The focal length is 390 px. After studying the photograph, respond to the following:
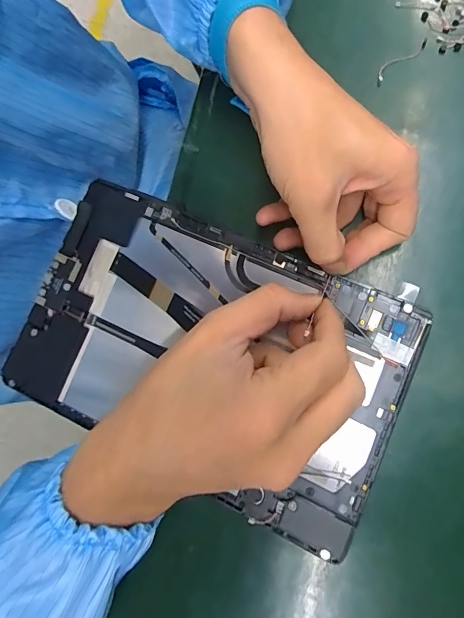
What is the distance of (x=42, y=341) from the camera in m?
0.29

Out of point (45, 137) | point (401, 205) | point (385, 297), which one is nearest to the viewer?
point (401, 205)

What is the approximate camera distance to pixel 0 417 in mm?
1250

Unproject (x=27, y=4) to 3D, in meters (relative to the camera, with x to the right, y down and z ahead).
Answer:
(-0.122, -0.186, 0.226)

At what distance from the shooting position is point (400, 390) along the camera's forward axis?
0.23 m

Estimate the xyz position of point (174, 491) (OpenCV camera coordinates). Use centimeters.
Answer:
(-2.3, 8.0, 20.3)

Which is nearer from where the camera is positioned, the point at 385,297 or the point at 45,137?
the point at 385,297

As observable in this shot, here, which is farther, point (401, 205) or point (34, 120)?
point (34, 120)

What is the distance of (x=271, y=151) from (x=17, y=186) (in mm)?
171

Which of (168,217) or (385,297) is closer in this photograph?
(385,297)

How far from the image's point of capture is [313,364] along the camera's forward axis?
0.17 m

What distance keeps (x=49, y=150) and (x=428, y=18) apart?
28.0 cm

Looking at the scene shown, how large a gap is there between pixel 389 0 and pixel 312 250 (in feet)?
0.68

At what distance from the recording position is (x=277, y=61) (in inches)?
6.90

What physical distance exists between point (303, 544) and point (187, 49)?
29.9cm

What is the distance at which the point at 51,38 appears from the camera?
0.25m

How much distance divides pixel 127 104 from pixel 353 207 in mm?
226

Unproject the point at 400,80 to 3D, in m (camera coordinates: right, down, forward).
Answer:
(0.121, -0.164, 0.244)

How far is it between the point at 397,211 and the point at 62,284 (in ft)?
0.72

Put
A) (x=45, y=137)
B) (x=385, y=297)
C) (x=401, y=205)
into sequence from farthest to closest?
1. (x=45, y=137)
2. (x=385, y=297)
3. (x=401, y=205)

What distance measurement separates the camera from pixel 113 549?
0.742 ft

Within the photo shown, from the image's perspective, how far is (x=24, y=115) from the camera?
0.794 feet

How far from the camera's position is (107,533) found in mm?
219
